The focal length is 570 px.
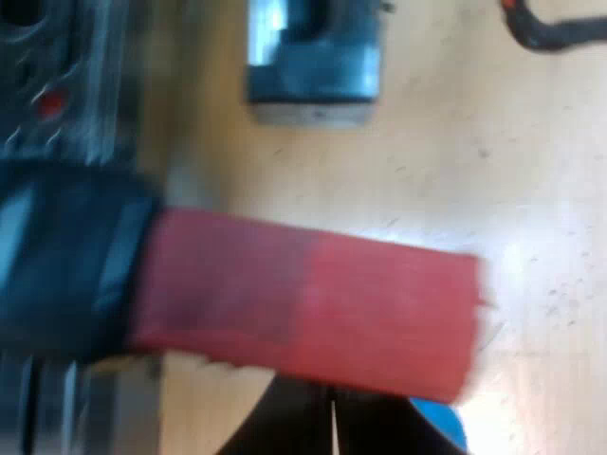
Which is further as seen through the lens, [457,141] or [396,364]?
[457,141]

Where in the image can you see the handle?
(66, 265)

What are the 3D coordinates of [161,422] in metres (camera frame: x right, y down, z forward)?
(-0.067, 0.081, 0.260)

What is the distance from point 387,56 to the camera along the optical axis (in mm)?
292

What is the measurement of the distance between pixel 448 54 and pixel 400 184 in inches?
2.86

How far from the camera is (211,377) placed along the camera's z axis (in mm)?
264

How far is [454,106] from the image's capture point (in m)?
0.290

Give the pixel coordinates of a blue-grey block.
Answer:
[313,67]

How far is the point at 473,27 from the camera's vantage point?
29.7cm

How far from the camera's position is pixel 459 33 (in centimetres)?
29.6

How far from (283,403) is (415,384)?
0.020 meters

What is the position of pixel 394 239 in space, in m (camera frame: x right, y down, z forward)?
(0.040, -0.001, 0.279)

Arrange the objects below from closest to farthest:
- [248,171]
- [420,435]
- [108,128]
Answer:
[420,435] < [108,128] < [248,171]

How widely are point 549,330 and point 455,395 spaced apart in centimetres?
21.4

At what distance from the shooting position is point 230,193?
0.277 metres

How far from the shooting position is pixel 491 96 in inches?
11.47

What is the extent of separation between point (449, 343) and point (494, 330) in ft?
0.668

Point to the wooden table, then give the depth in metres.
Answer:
[531, 190], 0.285 metres

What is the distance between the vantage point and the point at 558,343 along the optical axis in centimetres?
27.4

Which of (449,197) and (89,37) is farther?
(449,197)
